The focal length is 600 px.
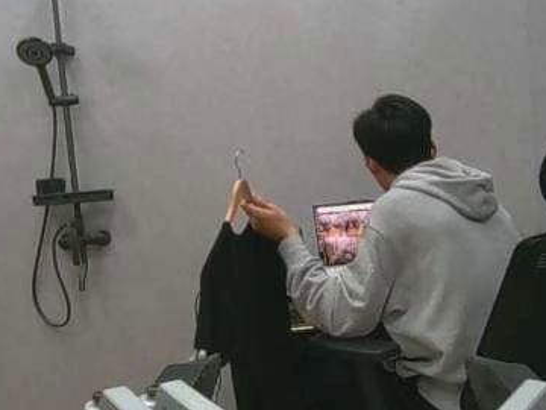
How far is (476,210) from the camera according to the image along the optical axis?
1.289 m

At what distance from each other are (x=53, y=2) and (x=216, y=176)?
2.818ft

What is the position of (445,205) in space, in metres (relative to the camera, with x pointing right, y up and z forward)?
(0.376, -0.002, 1.275)

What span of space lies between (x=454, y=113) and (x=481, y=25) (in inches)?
14.18

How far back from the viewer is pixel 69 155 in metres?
2.273

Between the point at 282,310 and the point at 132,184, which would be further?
the point at 132,184

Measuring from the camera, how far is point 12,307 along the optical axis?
2340mm

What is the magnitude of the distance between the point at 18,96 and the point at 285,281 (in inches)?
55.59

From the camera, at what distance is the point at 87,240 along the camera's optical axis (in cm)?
227.9

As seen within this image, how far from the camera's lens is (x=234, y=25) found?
231.6 centimetres

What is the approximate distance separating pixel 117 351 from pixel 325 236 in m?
0.944

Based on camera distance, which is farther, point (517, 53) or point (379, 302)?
point (517, 53)

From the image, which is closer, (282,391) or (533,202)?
(282,391)

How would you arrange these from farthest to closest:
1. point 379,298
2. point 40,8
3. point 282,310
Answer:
point 40,8 → point 282,310 → point 379,298

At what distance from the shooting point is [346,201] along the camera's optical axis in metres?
2.334

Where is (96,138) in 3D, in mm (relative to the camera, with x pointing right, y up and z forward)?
(-665, 249, 2327)

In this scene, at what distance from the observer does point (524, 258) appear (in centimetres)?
102.8

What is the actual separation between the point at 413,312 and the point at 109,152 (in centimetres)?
147.0

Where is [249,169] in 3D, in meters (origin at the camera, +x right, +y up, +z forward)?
(-0.082, 0.131, 2.230)

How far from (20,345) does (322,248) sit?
48.72 inches

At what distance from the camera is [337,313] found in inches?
50.80

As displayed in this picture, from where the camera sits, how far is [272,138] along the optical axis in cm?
232.7

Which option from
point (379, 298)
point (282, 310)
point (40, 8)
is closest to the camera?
point (379, 298)
